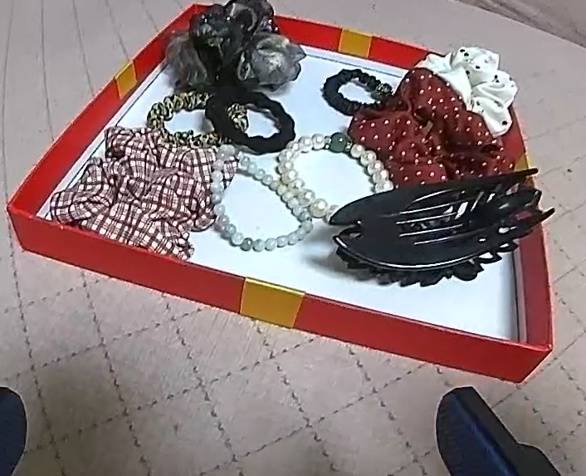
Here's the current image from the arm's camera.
What is the depth value of the red tray seen at (279, 301)? (Unit: inches)
approx. 8.5 inches

What is the depth value of the spot at pixel (27, 75)? (Unit: inches)
approx. 14.1 inches

What is the depth value of the spot at pixel (198, 466)? (Unit: inches)
approx. 7.2 inches

What is the depth value of the spot at pixel (370, 418)? (Unit: inches)
approx. 8.0 inches

What is the depth value of the spot at pixel (116, 193)? (Unit: inches)
approx. 9.2 inches

What is the depth value of the spot at pixel (26, 363)? (Unit: inches)
approx. 7.8 inches

